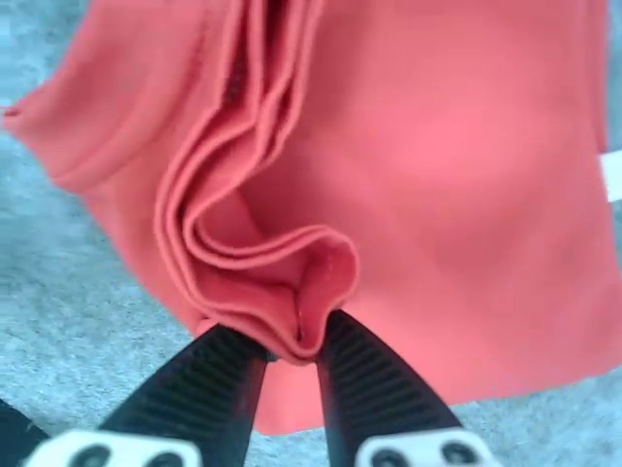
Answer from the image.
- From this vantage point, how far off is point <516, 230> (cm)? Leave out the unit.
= 13.3
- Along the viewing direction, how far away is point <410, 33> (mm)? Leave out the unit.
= 106
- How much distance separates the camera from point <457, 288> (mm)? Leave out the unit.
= 147
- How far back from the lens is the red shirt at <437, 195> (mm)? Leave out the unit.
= 128
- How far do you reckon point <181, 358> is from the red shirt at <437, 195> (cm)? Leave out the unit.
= 8.2
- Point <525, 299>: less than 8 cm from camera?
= No.
